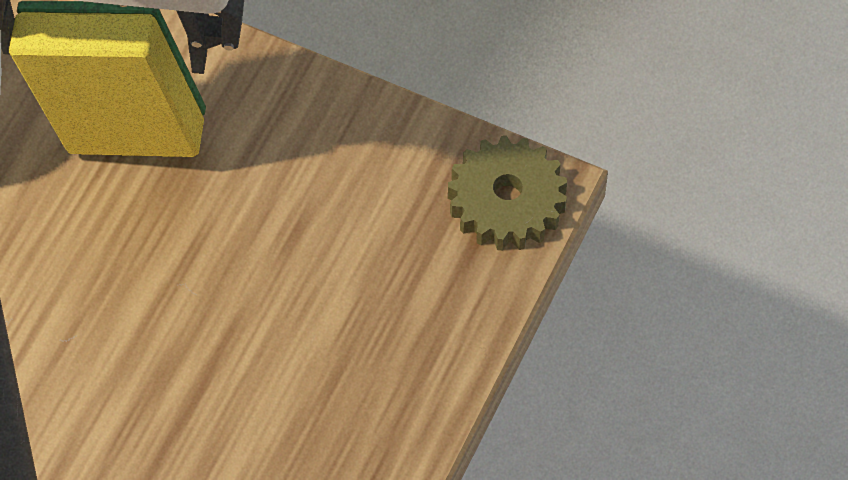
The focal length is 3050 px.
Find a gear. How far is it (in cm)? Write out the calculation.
Position in the image: (499, 212)
Edge pixels: (448, 193), (565, 193)
Apparent span = 565 - 448 = 117 px
Physical span ≈ 5.8 cm
Depth = focal length × physical span / apparent span = 3050 × 5.8 / 117 = 151.2 cm
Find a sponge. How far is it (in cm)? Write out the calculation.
Position in the image: (108, 78)
Edge pixels: (23, 76), (193, 80)
Apparent span = √((193 - 23)² + (80 - 76)²) = 170 px
Physical span ≈ 8.6 cm
Depth = focal length × physical span / apparent span = 3050 × 8.6 / 170 = 154.3 cm
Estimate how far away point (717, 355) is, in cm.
216.6
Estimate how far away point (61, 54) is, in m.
1.42
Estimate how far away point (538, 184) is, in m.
1.51
